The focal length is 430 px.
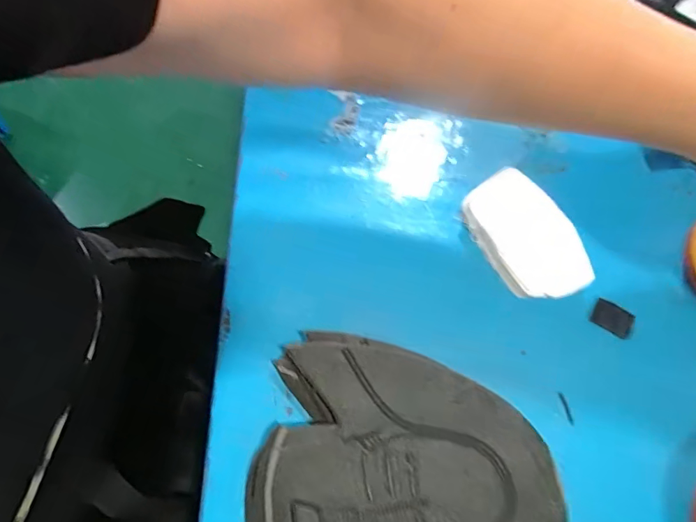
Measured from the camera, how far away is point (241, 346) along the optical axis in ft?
0.95

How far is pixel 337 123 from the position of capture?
13.94 inches

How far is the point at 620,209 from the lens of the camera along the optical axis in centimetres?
34.0

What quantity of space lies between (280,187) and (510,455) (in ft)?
0.79

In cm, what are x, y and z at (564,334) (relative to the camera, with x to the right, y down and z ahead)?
(15.3, 5.2, 30.5)

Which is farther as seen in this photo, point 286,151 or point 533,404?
point 286,151

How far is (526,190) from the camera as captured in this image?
1.026 feet

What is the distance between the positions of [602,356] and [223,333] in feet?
0.86

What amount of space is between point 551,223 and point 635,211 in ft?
0.29

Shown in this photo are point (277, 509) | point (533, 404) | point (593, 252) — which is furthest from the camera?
point (593, 252)

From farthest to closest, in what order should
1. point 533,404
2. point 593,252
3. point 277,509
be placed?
1. point 593,252
2. point 533,404
3. point 277,509

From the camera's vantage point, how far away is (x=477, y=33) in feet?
0.58

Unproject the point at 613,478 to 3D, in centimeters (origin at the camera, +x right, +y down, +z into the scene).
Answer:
(17.3, 14.1, 28.0)

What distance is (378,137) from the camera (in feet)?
1.16

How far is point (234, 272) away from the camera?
12.12 inches

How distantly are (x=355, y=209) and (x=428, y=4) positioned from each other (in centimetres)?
18.0

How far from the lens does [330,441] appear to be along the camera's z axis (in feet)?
0.82

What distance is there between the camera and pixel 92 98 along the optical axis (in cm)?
50.9

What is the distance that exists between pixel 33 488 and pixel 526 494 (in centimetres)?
25.8

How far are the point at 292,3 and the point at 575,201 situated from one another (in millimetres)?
271

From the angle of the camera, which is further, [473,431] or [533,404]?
[533,404]

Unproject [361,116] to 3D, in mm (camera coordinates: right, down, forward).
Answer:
(11, -120, 357)

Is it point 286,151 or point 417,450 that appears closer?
point 417,450
